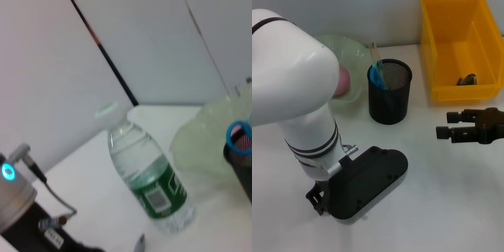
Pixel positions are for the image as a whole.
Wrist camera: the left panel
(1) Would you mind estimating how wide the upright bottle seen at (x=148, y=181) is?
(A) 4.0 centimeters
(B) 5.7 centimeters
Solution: (B)
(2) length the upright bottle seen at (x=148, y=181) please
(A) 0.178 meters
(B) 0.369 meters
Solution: (A)
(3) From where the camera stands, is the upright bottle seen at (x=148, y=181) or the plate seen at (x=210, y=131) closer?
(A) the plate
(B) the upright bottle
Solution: (B)
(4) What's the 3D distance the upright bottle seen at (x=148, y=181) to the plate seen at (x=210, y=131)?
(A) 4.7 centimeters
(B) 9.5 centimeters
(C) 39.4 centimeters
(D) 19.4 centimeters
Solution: (D)
